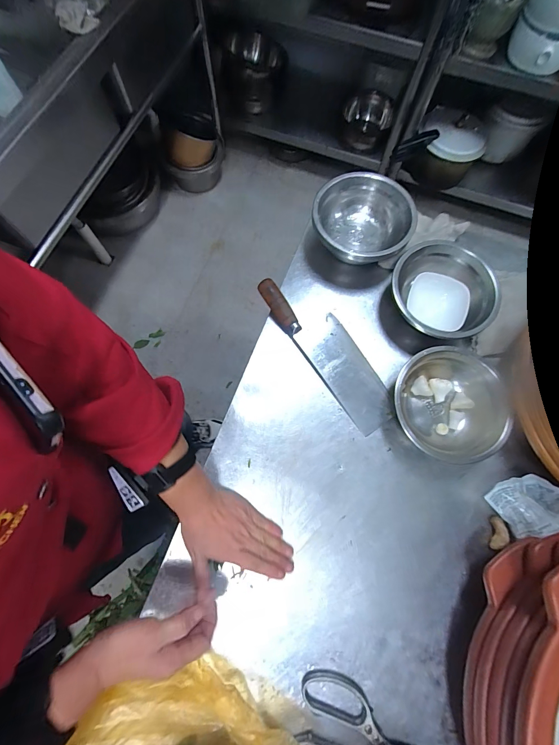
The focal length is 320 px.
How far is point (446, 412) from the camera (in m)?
0.471
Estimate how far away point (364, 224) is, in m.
0.524
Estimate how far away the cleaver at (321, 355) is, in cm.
53.5
